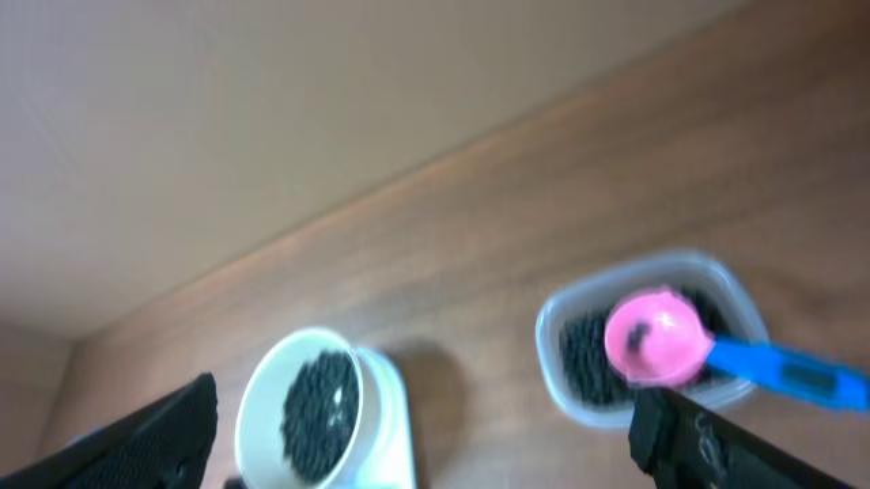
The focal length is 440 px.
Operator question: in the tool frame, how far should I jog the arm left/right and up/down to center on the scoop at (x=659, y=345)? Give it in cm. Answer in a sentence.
Aligning the claw with the scoop at (x=659, y=345) in the gripper's frame takes 18.7 cm right and 15.5 cm down.

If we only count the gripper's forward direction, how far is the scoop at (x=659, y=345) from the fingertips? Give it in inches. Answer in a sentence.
The approach depth from the fingertips to the scoop at (x=659, y=345) is about 8.8 in.

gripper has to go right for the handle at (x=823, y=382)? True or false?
True

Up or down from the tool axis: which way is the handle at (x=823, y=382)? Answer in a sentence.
In the gripper frame, pointing straight at the handle at (x=823, y=382) requires the gripper to move down.

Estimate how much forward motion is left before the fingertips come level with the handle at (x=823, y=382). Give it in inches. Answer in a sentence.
For the fingertips to be even with the handle at (x=823, y=382), the arm must advance 5.4 in.

